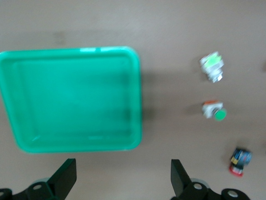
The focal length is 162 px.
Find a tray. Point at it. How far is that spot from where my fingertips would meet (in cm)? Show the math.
Where the fingertips would meet: at (124, 163), depth: about 16.4 cm
Tray: at (75, 100), depth: about 42.2 cm
Forward = object depth - fingertip depth = 42.2 - 16.4 = 25.8 cm
Right of the fingertips: about -14.4 cm
Down from the fingertips: about -6.6 cm
Straight-line distance = sqrt(forward^2 + right^2 + down^2) = sqrt(25.8^2 + (-14.4)^2 + (-6.6)^2) = 30.3 cm
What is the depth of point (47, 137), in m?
0.459
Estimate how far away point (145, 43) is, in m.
0.380
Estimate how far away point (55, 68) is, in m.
0.393
